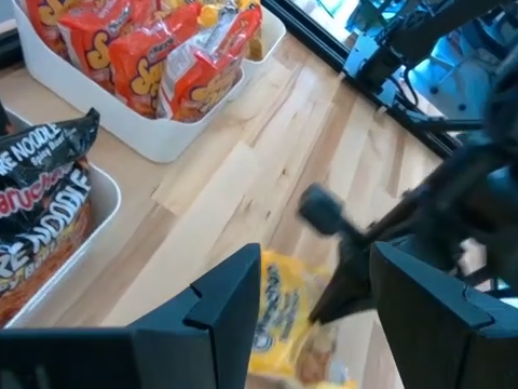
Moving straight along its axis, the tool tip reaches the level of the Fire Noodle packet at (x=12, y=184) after 9.5 centimeters.
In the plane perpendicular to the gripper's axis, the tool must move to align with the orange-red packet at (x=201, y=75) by 7.9 centimeters to the left and 5.2 centimeters up.
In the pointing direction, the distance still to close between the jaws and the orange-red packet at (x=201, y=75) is 20.9 centimeters.
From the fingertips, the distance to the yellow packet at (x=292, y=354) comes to 24.1 centimeters.
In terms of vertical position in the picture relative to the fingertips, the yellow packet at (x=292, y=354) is further down.
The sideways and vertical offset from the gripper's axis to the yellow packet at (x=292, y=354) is 0.2 centimeters to the left and 18.6 centimeters down.
